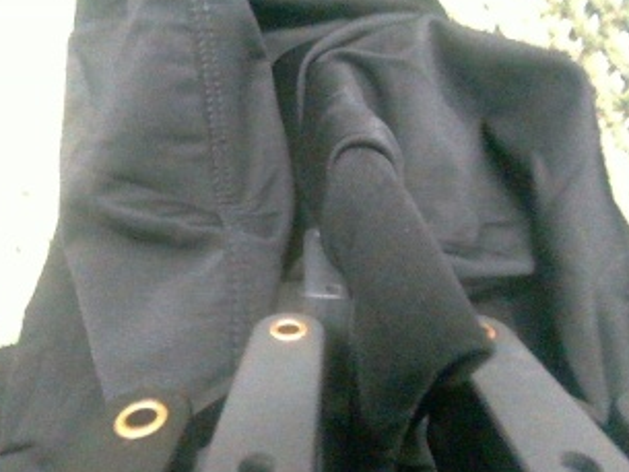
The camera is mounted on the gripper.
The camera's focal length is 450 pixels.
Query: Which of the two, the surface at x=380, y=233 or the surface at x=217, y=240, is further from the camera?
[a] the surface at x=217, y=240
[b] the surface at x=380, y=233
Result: a
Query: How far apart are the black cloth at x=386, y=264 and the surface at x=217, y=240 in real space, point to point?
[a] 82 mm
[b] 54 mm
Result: b
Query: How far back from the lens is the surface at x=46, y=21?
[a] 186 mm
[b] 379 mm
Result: a
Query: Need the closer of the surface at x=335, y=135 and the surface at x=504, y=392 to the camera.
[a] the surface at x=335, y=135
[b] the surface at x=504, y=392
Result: b
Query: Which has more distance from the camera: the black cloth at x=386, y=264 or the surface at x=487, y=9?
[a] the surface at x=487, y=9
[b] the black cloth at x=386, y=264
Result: a
